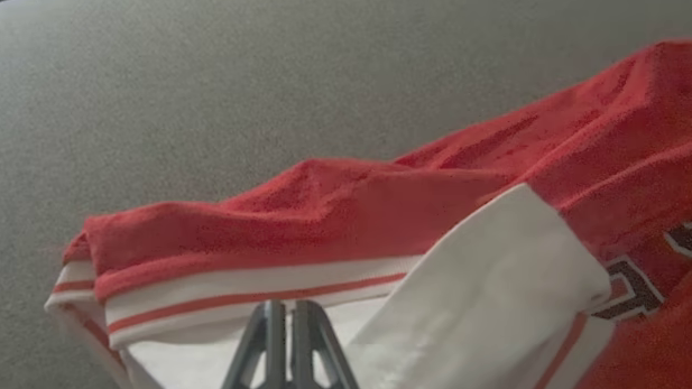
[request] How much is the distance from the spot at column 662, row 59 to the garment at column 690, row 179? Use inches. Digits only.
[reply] 3.0
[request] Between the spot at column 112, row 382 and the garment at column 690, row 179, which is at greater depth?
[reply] garment at column 690, row 179
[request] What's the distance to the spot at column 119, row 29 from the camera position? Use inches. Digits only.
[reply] 12.9
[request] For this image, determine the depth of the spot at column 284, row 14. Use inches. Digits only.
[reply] 13.3
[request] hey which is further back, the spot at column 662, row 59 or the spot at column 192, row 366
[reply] spot at column 662, row 59
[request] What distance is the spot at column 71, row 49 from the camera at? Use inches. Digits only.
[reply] 12.3
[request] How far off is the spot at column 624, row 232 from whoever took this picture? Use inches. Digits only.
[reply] 8.6
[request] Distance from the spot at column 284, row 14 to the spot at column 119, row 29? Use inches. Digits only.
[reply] 3.9
